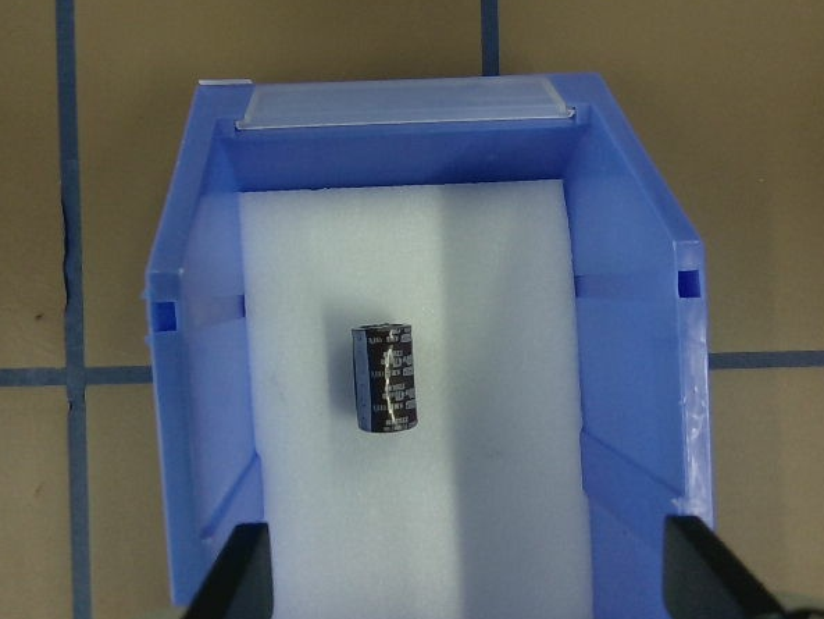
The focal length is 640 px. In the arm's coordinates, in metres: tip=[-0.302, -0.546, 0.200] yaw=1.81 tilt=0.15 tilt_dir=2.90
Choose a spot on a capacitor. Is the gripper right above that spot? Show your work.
Capacitor: at (381, 347)
Going straight down, the gripper lands at: (417, 423)
Gap right in the image ≈ -0.018 m
Gap up in the image ≈ 0.039 m
Image right, in the arm's axes = (cos(yaw), sin(yaw)) = (cos(1.81), sin(1.81)) = (-0.237, 0.972)
Image up, in the arm's axes = (-sin(yaw), cos(yaw)) = (-0.972, -0.237)
Move = gap right × image right + gap up × image up = -0.018 × (-0.237, 0.972) + 0.039 × (-0.972, -0.237) = (-0.034, -0.027) m
New position = tip + move = (-0.302, -0.546) + (-0.034, -0.027) = (-0.336, -0.573) m
Distance to move = √((-0.034)² + (-0.027)²) = 0.043 m
Lined up (within 0.02 m)? 0.043 ≥ 0.02, so no
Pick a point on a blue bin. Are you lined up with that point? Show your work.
Blue bin: at (555, 127)
Going straight down, the gripper lands at: (417, 423)
Gap right in the image ≈ 0.067 m
Gap up in the image ≈ 0.145 m
Image right, in the arm's axes = (cos(yaw), sin(yaw)) = (cos(1.81), sin(1.81)) = (-0.237, 0.972)
Image up, in the arm's axes = (-sin(yaw), cos(yaw)) = (-0.972, -0.237)
Move = gap right × image right + gap up × image up = 0.067 × (-0.237, 0.972) + 0.145 × (-0.972, -0.237) = (-0.157, 0.031) m
New position = tip + move = (-0.302, -0.546) + (-0.157, 0.031) = (-0.459, -0.515) m
Distance to move = √((-0.157)² + 0.031²) = 0.160 m
Lined up (within 0.02 m)? 0.160 ≥ 0.02, so no
